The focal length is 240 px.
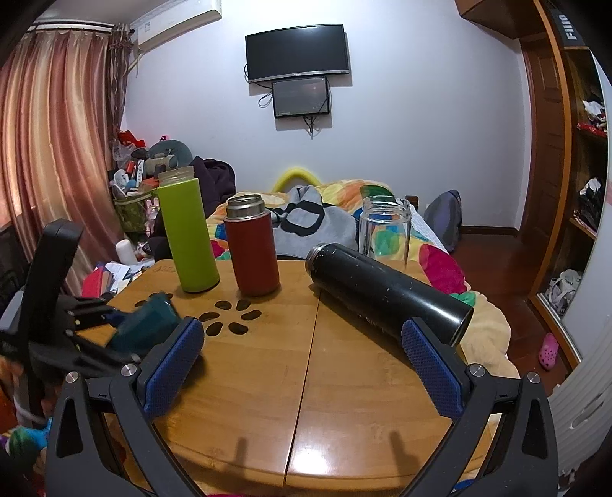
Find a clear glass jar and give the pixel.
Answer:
(384, 229)

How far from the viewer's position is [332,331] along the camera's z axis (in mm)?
244

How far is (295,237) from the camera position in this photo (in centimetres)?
55.2

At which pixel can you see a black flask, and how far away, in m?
(386, 294), 0.208 m

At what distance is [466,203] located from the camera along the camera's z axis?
5.425 feet

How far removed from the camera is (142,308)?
0.553 ft

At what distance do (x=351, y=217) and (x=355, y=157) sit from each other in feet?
4.156

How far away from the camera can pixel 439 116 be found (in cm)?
136.3

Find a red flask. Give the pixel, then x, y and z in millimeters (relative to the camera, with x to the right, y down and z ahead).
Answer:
(253, 249), at (-58, -6, 285)

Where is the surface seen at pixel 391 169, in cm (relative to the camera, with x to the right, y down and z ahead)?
(70.1, -64.6, 164.3)

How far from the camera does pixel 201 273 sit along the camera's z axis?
323 mm

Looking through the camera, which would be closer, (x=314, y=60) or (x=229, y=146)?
(x=314, y=60)

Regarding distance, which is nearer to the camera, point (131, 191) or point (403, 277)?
point (403, 277)

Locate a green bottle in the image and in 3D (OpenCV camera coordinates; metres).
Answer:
[187, 237], at (-0.154, -0.023, 0.298)

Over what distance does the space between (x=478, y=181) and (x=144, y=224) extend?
282.5cm

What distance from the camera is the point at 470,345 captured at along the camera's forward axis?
28.8cm

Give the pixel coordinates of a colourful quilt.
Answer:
(440, 264)

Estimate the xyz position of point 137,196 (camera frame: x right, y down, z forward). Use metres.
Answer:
(-1.266, -0.448, 1.482)

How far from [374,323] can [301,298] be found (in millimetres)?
111

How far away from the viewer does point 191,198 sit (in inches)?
11.25

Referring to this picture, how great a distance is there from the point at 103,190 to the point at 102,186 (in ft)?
0.105

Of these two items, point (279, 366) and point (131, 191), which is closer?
point (279, 366)
